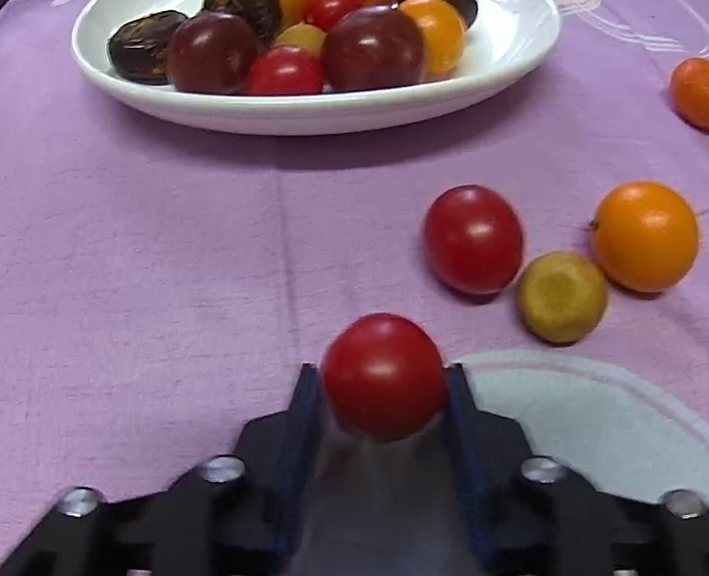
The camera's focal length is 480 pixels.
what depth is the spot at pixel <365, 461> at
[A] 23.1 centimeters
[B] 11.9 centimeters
[B]
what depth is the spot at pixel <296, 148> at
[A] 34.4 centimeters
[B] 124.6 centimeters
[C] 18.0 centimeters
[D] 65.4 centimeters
[C]
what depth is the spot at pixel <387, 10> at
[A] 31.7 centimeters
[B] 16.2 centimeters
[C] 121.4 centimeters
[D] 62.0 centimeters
[B]
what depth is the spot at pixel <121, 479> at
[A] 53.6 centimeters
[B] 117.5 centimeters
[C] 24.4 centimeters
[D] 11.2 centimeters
[D]
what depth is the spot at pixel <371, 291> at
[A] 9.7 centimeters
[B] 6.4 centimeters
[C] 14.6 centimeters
[C]
